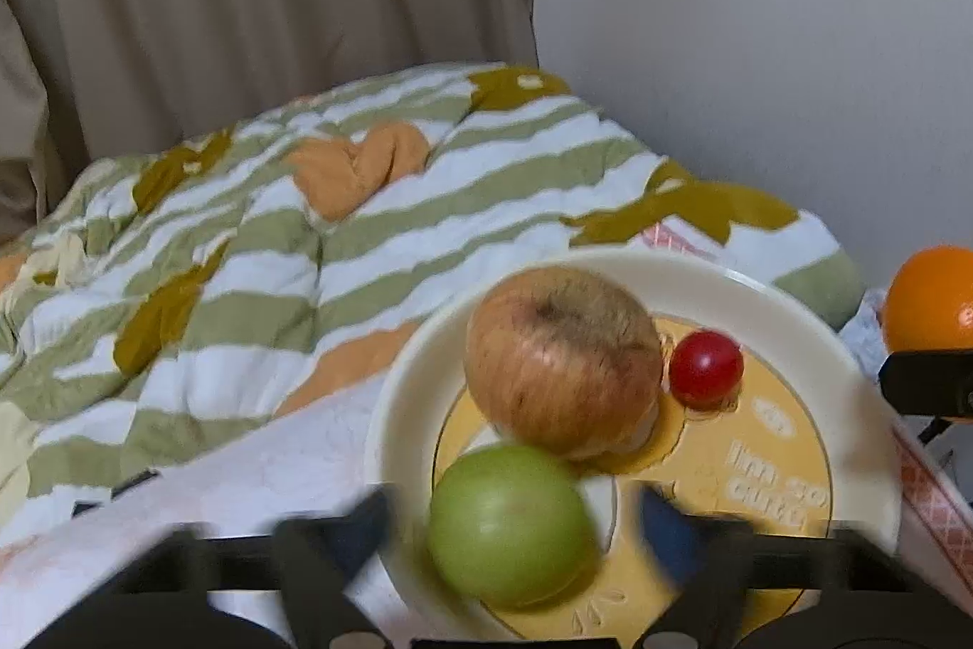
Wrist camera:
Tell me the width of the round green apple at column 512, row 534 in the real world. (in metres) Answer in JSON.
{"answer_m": 0.049}
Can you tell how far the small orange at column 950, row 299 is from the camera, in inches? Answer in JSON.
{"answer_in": 4.4}
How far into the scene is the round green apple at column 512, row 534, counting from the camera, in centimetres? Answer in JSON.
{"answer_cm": 14.5}
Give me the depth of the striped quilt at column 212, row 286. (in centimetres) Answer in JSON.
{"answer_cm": 51.7}
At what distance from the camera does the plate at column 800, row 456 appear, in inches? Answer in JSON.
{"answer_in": 7.8}
